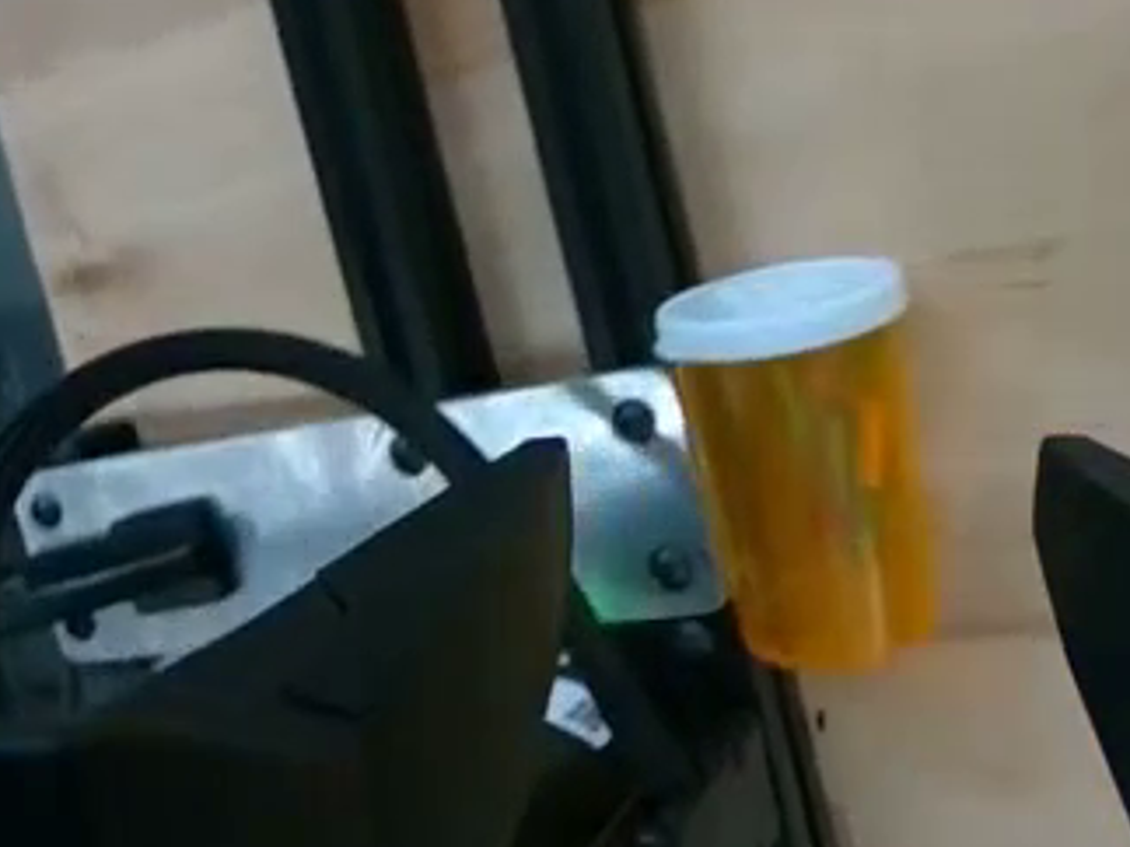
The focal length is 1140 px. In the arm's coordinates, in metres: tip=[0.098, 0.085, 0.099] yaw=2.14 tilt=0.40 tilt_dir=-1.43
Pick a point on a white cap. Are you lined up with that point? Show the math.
White cap: pixel (778, 309)
Where the gripper would land: (981, 272)
Offset right in the picture ≈ -0.028 m
Offset up in the picture ≈ -0.001 m
Picture right, in the arm's axes = (cos(yaw), sin(yaw)) = (cos(2.14), sin(2.14)) = (-0.539, 0.842)
Picture up, in the arm's axes = (-sin(yaw), cos(yaw)) = (-0.842, -0.539)
Move = offset right × picture right + offset up × picture up = -0.028 × (-0.539, 0.842) + (-0.001) × (-0.842, -0.539) = (0.016, -0.023) m
Goal = tip + move = (0.098, 0.085) + (0.016, -0.023) = (0.114, 0.062) m
Length of the move = √(0.016² + (-0.023)²) = 0.028 m
Lined up (within 0.02 m)? 0.028 ≥ 0.02, so no
